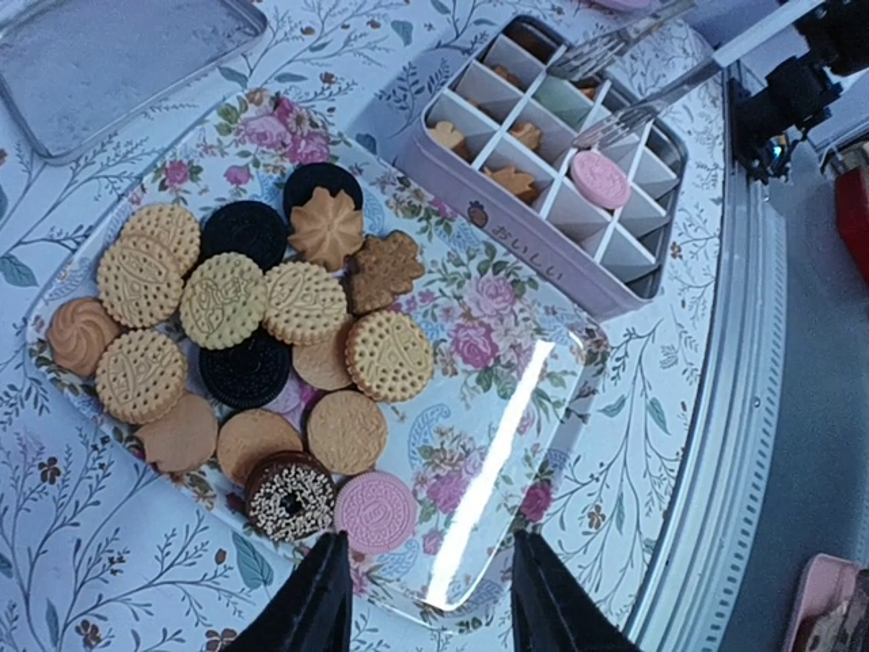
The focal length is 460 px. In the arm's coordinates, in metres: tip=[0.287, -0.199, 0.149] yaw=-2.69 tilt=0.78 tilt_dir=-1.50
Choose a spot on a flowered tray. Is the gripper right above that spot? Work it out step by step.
Flowered tray: pixel (520, 353)
Where the gripper would land: (339, 493)
Offset right in the image ≈ 0.110 m
Offset up in the image ≈ 0.080 m
Image right, in the arm's axes = (cos(yaw), sin(yaw)) = (cos(-2.69), sin(-2.69)) = (-0.900, -0.436)
Image up, in the arm's axes = (-sin(yaw), cos(yaw)) = (0.436, -0.900)
Move = offset right × image right + offset up × image up = 0.110 × (-0.900, -0.436) + 0.080 × (0.436, -0.900) = (-0.064, -0.120) m
Goal = tip + move = (0.287, -0.199) + (-0.064, -0.120) = (0.223, -0.319) m
Distance to move = √((-0.064)² + (-0.120)²) = 0.136 m
Lined up (within 0.02 m)? 0.136 ≥ 0.02, so no
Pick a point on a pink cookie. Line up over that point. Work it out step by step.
Pink cookie: pixel (375, 508)
Where the gripper would land: (339, 493)
Offset right in the image ≈ 0.018 m
Offset up in the image ≈ -0.008 m
Image right, in the arm's axes = (cos(yaw), sin(yaw)) = (cos(-2.69), sin(-2.69)) = (-0.900, -0.436)
Image up, in the arm's axes = (-sin(yaw), cos(yaw)) = (0.436, -0.900)
Move = offset right × image right + offset up × image up = 0.018 × (-0.900, -0.436) + (-0.008) × (0.436, -0.900) = (-0.020, -0.001) m
Goal = tip + move = (0.287, -0.199) + (-0.020, -0.001) = (0.267, -0.200) m
Distance to move = √((-0.020)² + (-0.001)²) = 0.02002 m
Lined up before the move (within 0.02 m)? 0.02002 ≥ 0.02, so no
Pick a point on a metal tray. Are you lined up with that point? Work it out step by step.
Metal tray: pixel (86, 64)
Where the gripper would land: (339, 493)
Offset right in the image ≈ -0.205 m
Offset up in the image ≈ 0.261 m
Image right, in the arm's axes = (cos(yaw), sin(yaw)) = (cos(-2.69), sin(-2.69)) = (-0.900, -0.436)
Image up, in the arm's axes = (-sin(yaw), cos(yaw)) = (0.436, -0.900)
Move = offset right × image right + offset up × image up = -0.205 × (-0.900, -0.436) + 0.261 × (0.436, -0.900) = (0.298, -0.146) m
Goal = tip + move = (0.287, -0.199) + (0.298, -0.146) = (0.585, -0.345) m
Distance to move = √(0.298² + (-0.146)²) = 0.332 m
Lined up (within 0.02 m)? 0.332 ≥ 0.02, so no
